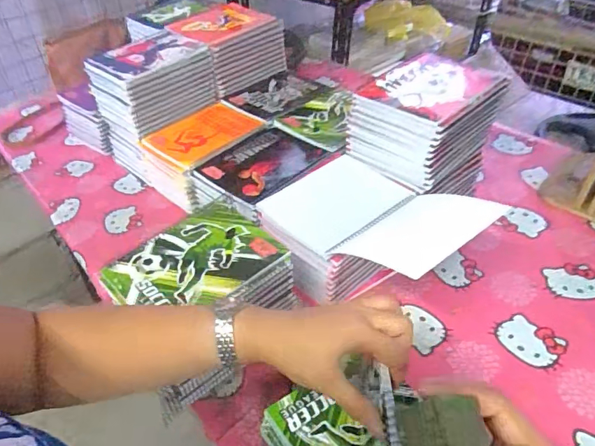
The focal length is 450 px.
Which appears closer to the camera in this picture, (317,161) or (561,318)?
(561,318)

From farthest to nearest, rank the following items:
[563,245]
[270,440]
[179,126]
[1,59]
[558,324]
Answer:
1. [1,59]
2. [179,126]
3. [563,245]
4. [558,324]
5. [270,440]

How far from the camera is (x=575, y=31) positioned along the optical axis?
5.728 ft

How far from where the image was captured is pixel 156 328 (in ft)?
1.236

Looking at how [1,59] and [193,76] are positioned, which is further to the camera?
[1,59]

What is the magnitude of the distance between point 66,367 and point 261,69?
2.643 ft

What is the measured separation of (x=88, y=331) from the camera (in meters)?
0.368

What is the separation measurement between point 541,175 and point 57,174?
1002 mm

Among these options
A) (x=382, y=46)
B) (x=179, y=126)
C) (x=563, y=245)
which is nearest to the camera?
(x=563, y=245)

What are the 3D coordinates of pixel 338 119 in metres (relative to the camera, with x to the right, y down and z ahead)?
(0.074, -0.195, 0.890)

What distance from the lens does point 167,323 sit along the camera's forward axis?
14.90 inches

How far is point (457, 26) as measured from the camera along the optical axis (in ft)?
6.002

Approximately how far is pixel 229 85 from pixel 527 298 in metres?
0.694

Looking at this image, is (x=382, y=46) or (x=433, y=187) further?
(x=382, y=46)

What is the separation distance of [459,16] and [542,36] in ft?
0.976

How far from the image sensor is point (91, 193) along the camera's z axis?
2.991 ft

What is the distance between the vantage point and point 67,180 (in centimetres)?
95.7

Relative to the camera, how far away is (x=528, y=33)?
1783 millimetres

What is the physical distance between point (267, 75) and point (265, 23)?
0.104 m

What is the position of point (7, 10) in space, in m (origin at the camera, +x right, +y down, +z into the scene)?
(-0.745, -0.546, 1.128)

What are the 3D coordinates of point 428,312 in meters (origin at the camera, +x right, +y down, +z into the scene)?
(0.191, 0.133, 0.681)

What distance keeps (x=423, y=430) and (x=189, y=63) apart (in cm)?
80.2

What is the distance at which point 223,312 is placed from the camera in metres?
0.381
